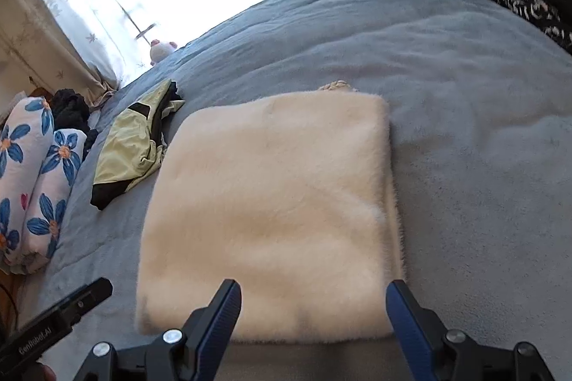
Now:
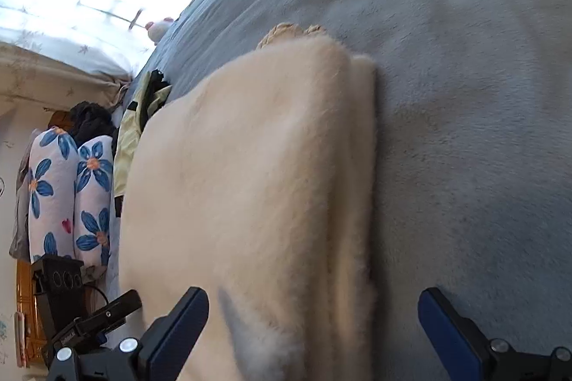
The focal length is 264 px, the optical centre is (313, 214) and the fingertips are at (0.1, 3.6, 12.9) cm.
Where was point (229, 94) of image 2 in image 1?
[301, 109]
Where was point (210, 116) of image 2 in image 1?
[288, 117]
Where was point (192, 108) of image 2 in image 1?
[264, 110]
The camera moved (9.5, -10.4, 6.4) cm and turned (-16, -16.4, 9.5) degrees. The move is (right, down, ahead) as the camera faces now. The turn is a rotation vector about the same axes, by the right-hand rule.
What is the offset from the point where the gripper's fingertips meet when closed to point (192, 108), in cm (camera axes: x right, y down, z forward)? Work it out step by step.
Same point in image 1: (264, 110)
Lens distortion: too large to triangulate
Depth by eye ≈ 18.3 cm
Right of the camera ≈ -9.7 cm
Down from the camera ≈ -8.5 cm
From the fingertips = (right, down, depth) - fingertips = (-9.7, -8.5, 18.3) - (0.1, 3.6, 12.9) = (-9.8, -12.1, 5.4) cm
Between the fingers? no
